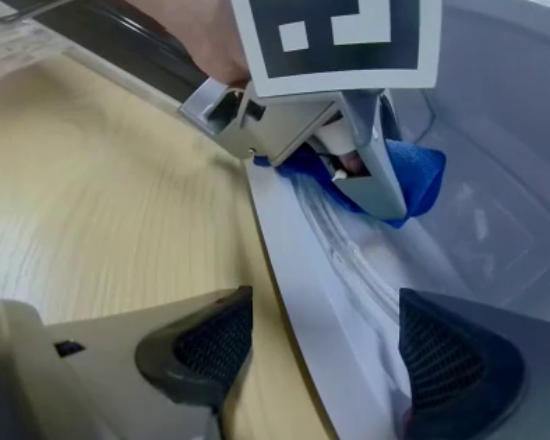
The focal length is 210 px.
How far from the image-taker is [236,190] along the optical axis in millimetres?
190

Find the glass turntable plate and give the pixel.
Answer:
[346,246]

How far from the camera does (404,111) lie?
26.4 cm

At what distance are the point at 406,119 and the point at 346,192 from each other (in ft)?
0.864

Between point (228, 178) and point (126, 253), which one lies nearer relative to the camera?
point (126, 253)

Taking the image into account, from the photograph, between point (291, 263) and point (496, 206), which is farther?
point (496, 206)

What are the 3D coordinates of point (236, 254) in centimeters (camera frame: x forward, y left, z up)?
(14.8, 2.6, -2.4)

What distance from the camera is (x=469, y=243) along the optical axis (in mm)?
231

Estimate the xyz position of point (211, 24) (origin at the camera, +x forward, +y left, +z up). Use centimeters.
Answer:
(8.8, 4.1, 10.5)

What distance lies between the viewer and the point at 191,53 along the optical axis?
0.107 m

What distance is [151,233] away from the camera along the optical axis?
119mm

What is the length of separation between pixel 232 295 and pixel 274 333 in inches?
2.57

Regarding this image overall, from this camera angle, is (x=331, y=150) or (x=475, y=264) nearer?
(x=331, y=150)

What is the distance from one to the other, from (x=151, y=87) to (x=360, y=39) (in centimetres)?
22.2

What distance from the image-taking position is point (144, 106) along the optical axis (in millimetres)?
178

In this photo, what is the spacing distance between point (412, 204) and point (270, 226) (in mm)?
107

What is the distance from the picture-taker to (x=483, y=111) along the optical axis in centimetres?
16.1

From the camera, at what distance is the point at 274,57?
69 mm
